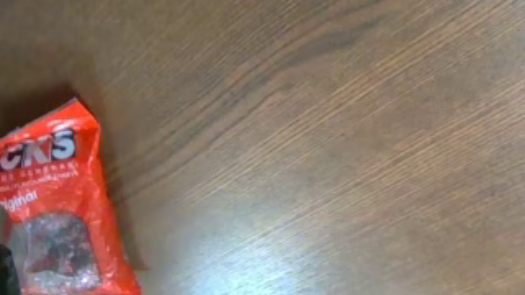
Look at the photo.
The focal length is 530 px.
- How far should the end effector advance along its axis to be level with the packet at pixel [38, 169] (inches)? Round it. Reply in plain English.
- Along where the gripper points, the separation between its tips and the packet at pixel [38, 169] is 8 in.
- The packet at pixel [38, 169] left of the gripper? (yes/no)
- Yes
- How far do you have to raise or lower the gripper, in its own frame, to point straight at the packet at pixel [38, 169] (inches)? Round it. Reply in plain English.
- The up/down move of the end effector in its own frame that lines it up with the packet at pixel [38, 169] is 5 in down.
